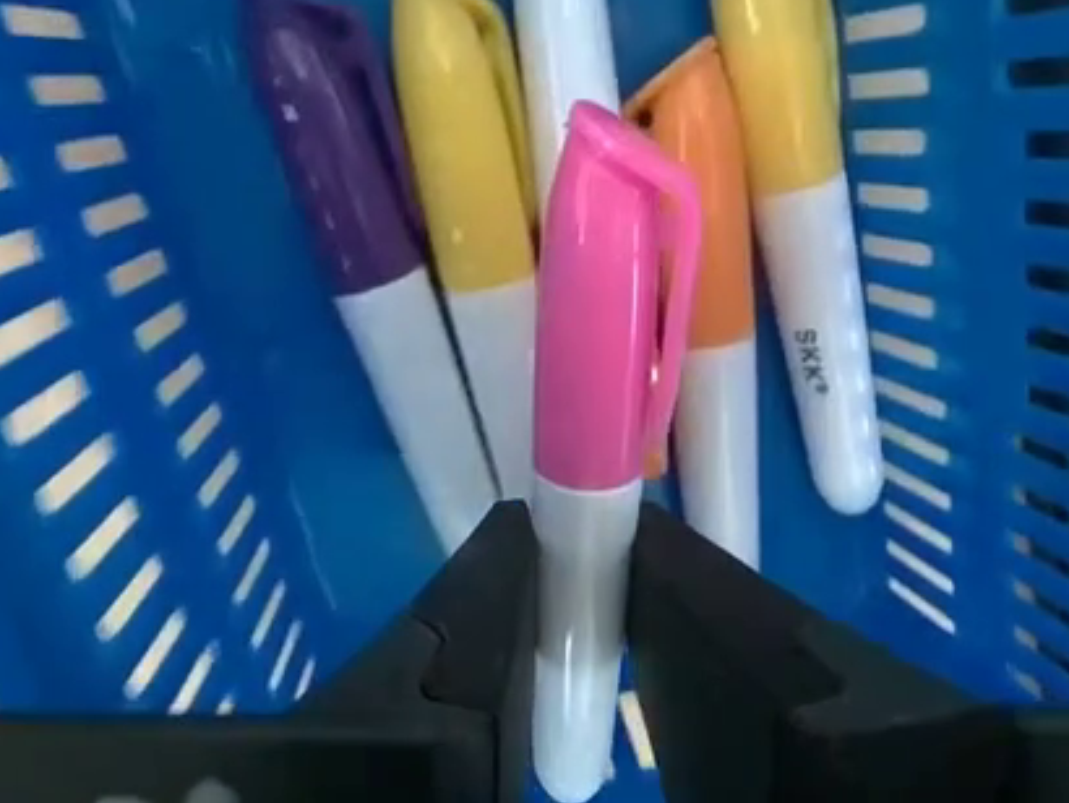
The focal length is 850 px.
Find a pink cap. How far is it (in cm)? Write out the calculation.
Pixel: (606, 394)
Edge pixels: (590, 487), (635, 128)
Size in the image = sqrt((635 - 590)^2 + (487 - 128)^2) = 362 px
Real size ≈ 3.4 cm
Distance from the camera = focal length * real size / size in the image = 850 * 3.4 / 362 = 8.0 cm
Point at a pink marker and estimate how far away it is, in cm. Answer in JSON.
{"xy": [624, 215], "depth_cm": 7.5}
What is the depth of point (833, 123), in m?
0.106
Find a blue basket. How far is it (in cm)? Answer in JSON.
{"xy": [123, 449], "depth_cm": 8.9}
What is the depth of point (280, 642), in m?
0.118
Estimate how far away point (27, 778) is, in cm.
3.6
